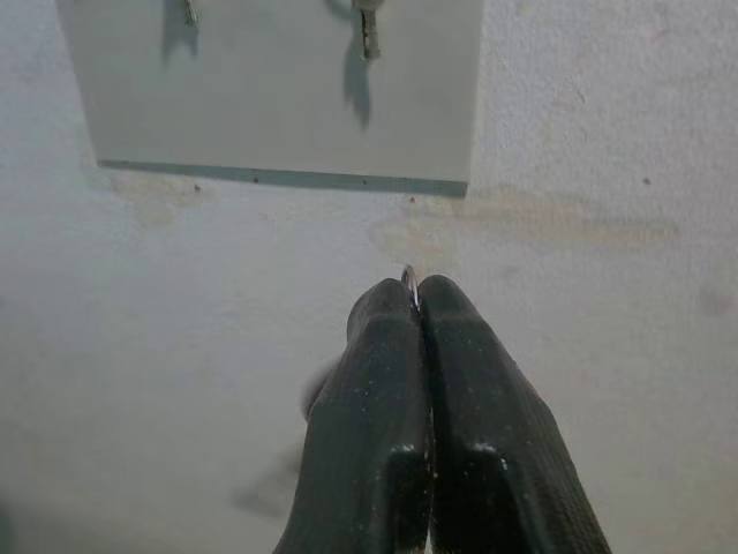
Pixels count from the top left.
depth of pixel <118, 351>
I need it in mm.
The distance from the camera to pixel <118, 351> is 453 mm.
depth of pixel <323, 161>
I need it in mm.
The distance from the camera to pixel <323, 161> is 304 mm.
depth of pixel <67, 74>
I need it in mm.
The distance from the camera to pixel <67, 74> is 337 mm.
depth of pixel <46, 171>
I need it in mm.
The distance from the camera to pixel <46, 171> is 383 mm.
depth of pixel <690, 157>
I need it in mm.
The distance from the camera to pixel <690, 157> is 247 mm.
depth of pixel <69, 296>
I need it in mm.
The distance from the camera to pixel <69, 296> is 440 mm.
